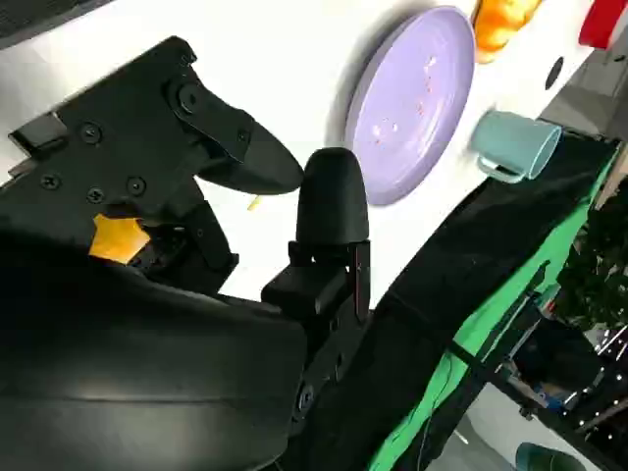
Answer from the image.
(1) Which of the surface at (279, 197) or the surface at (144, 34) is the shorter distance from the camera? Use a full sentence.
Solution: Looking at the surface at (279, 197) and the surface at (144, 34), the camera sits closer to the surface at (144, 34).
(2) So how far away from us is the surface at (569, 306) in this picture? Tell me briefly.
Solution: Measured from the camera, the surface at (569, 306) is 2988mm away.
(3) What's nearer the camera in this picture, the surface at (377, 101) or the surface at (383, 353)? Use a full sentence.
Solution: Comparing how far the surface at (377, 101) and the surface at (383, 353) are from the camera, the nearer is the surface at (377, 101).
